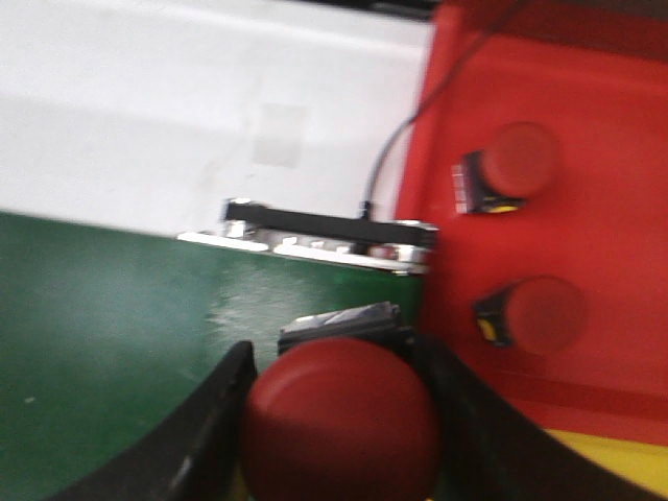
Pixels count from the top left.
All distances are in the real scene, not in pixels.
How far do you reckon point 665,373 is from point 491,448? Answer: 30.9cm
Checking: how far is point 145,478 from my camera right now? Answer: 6.6cm
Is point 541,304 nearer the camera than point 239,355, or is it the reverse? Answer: Point 239,355
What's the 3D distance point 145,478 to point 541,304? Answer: 22.0cm
